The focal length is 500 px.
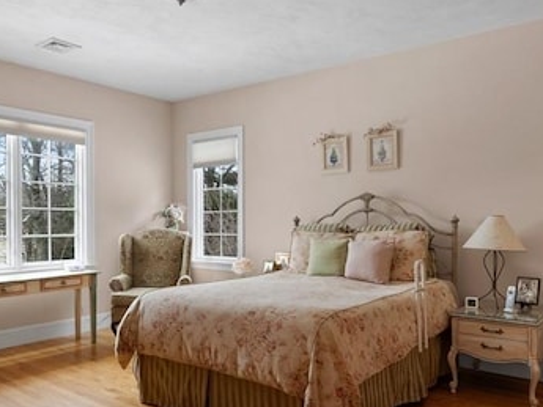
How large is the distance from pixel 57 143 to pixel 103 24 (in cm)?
177

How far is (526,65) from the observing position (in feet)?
12.5

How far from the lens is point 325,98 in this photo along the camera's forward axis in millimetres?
4849

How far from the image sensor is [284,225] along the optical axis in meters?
5.07

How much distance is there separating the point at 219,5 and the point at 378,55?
1.68 meters

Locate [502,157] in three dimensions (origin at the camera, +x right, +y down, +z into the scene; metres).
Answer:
(1.73, -0.34, 3.88)

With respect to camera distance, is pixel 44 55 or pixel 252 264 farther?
pixel 252 264

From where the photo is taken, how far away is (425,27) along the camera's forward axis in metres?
3.89

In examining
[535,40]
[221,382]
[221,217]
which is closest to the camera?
[221,382]

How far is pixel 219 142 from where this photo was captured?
5.66 meters

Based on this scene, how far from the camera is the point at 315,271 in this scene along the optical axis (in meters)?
4.07

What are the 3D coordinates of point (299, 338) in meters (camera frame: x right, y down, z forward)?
(0.13, 0.66, 2.42)

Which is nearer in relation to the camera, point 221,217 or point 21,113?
point 21,113

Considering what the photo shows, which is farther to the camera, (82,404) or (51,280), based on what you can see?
(51,280)

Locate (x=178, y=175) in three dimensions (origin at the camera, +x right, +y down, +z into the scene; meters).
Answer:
(-1.13, -0.34, 6.02)

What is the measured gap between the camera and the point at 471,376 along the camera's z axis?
3793mm

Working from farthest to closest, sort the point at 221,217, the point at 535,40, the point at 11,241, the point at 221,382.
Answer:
the point at 221,217 → the point at 11,241 → the point at 535,40 → the point at 221,382

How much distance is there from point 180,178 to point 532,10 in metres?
3.90

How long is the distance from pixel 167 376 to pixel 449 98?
303 cm

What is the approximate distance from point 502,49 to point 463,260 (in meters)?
1.62

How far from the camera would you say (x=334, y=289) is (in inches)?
130

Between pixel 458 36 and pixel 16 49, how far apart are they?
11.9 ft

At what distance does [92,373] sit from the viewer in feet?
12.3
